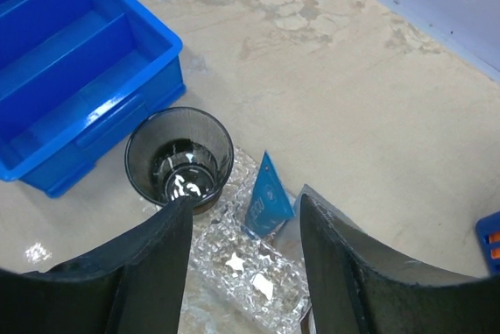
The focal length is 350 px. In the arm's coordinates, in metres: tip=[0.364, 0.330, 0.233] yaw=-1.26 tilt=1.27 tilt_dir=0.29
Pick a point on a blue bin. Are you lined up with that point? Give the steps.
Blue bin: at (69, 63)
Spot straight below the gripper: (235, 249)
Offset right in the picture ≈ -0.174 m
Offset up in the picture ≈ 0.187 m
Picture right, in the arm's axes = (cos(yaw), sin(yaw)) = (cos(-1.26), sin(-1.26)) = (0.306, -0.952)
Picture up, in the arm's axes = (-sin(yaw), cos(yaw)) = (0.952, 0.306)
Move = offset right · picture right + offset up · picture up = -0.174 · (0.306, -0.952) + 0.187 · (0.952, 0.306) = (0.125, 0.223) m
New position = tip + move = (0.364, 0.330) + (0.125, 0.223) = (0.489, 0.553) m
Length of the move = √(0.125² + 0.223²) = 0.256 m
Lined up (within 0.02 m)? 0.256 ≥ 0.02, so no
